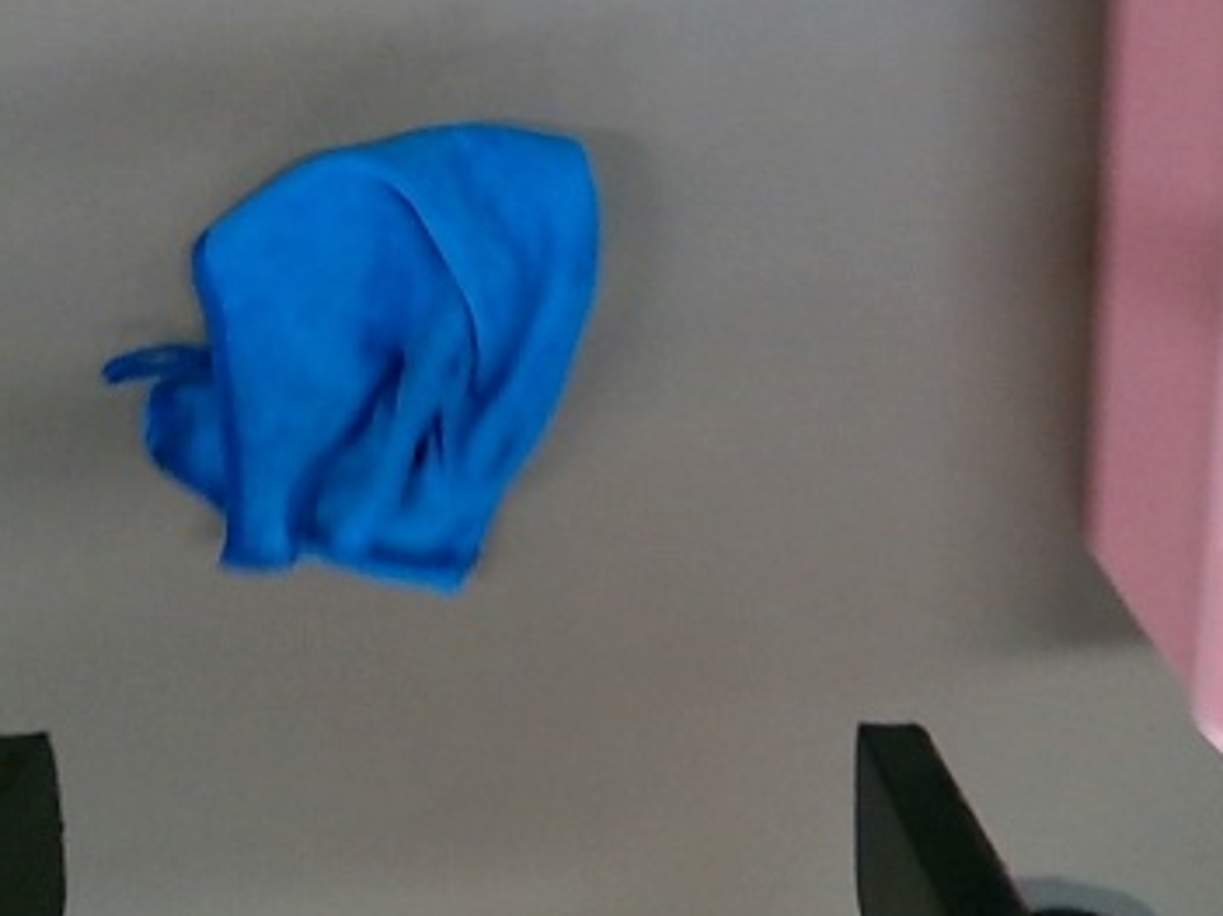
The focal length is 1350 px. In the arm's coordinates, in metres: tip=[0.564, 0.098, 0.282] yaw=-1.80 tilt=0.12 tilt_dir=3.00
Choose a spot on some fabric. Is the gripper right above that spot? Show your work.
Fabric: pixel (395, 294)
Where the gripper would land: (494, 272)
Error right in the picture ≈ -0.030 m
Error up in the picture ≈ -0.008 m
Picture right, in the arm's axes = (cos(yaw), sin(yaw)) = (cos(-1.80), sin(-1.80)) = (-0.227, -0.974)
Picture up, in the arm's axes = (-sin(yaw), cos(yaw)) = (0.974, -0.227)
Move = error right * picture right + error up * picture up = -0.030 * (-0.227, -0.974) + (-0.008) * (0.974, -0.227) = (-0.001, 0.031) m
Target = tip + move = (0.564, 0.098) + (-0.001, 0.031) = (0.563, 0.129) m
Distance to move = sqrt((-0.001)^2 + 0.031^2) = 0.031 m
Lined up (within 0.02 m)? 0.031 >= 0.02, so no
